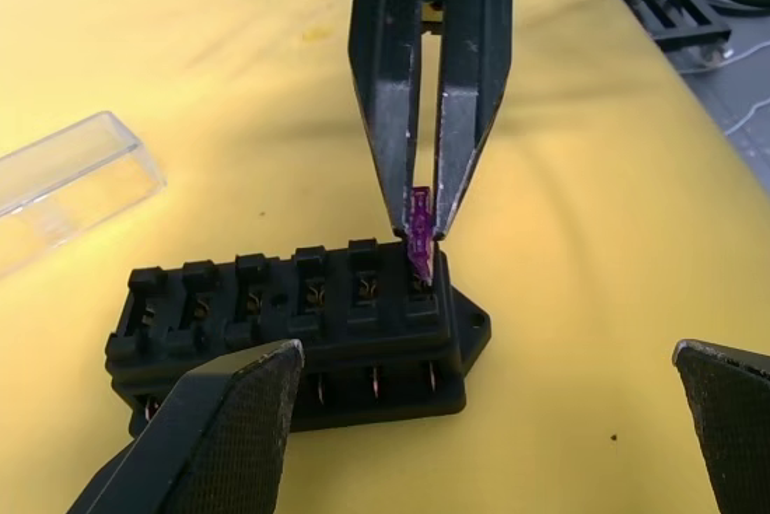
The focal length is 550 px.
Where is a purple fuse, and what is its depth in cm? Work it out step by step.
Location: (423, 237)
Endpoints: (420, 186), (420, 279)
Apparent size = 279 - 186 = 93 px
Actual size ≈ 2.3 cm
Depth = focal length * actual size / apparent size = 550 * 2.3 / 93 = 13.6 cm
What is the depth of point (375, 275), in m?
0.144
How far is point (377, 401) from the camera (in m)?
0.147
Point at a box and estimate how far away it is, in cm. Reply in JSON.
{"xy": [297, 329], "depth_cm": 13.6}
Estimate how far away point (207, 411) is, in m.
0.068
